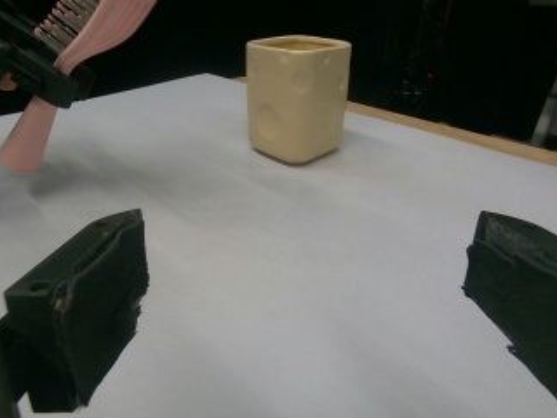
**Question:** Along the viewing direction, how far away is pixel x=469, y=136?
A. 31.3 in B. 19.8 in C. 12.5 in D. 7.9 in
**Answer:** B

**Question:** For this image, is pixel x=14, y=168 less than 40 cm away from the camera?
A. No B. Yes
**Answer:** B

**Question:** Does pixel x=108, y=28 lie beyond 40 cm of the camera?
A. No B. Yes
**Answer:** A

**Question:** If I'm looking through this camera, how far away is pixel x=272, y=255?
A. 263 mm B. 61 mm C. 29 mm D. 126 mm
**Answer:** A

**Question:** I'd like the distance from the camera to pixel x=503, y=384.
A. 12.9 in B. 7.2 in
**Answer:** B

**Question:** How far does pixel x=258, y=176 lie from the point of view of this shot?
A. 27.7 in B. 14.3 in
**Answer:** B

